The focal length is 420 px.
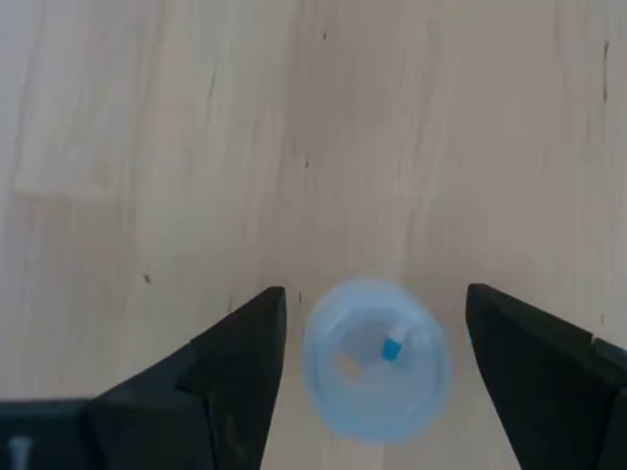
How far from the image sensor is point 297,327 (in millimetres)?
146

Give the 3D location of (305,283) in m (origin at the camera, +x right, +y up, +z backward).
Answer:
(-0.003, -0.017, -0.147)

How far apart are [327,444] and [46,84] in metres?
0.16

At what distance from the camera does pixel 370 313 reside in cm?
14.4

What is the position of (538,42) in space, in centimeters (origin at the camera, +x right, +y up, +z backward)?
(8.2, 7.0, -14.7)

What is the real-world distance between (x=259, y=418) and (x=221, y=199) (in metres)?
0.09

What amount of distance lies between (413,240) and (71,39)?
0.14m

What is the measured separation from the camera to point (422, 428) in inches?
5.53

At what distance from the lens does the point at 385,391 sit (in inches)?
5.51

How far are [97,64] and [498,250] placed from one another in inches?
6.27

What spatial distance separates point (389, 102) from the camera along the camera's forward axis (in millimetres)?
149

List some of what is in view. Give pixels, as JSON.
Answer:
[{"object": "clear bottle", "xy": [376, 355]}]

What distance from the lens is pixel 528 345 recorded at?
7.7cm

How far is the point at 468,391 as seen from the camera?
0.464ft

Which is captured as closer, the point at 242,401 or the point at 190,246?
the point at 242,401

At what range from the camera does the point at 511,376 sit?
0.277ft

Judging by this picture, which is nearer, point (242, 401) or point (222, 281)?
point (242, 401)

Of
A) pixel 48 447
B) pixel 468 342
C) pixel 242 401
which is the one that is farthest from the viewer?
pixel 468 342
